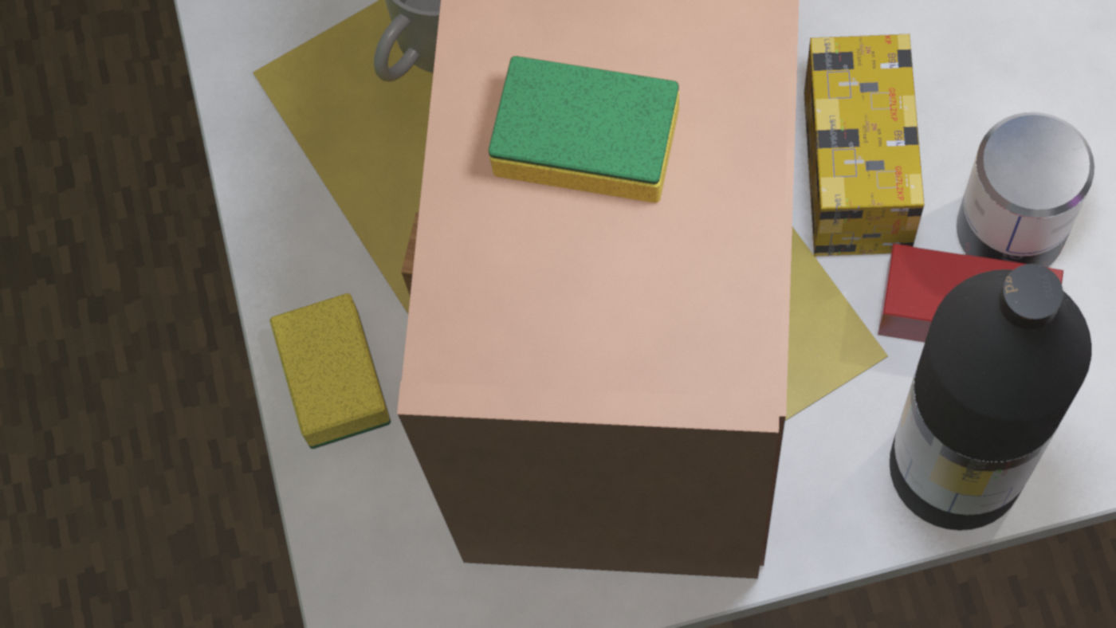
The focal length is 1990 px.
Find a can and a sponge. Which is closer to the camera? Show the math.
Can: at (1025, 190), depth ≈ 124.8 cm
Sponge: at (584, 128), depth ≈ 101.9 cm
Compare the depths: 101.9 < 124.8
Answer: sponge
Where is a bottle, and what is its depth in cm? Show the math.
Location: (988, 395)
Edges: (919, 361), (1056, 429)
Size in the image = √((1056 − 919)² + (429 − 361)²) = 153 px
Physical size ≈ 8.5 cm
Depth = focal length × physical size ÷ size in the image = 1990 × 8.5 ÷ 153 = 110.6 cm
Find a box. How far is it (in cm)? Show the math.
Location: (862, 144)
Edges: (857, 36), (870, 253)
Size in the image = √((870 − 857)² + (253 − 36)²) = 217 px
Physical size ≈ 14.6 cm
Depth = focal length × physical size ÷ size in the image = 1990 × 14.6 ÷ 217 = 133.9 cm
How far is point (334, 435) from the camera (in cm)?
131.9
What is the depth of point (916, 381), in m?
1.15
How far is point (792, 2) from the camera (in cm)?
107.1
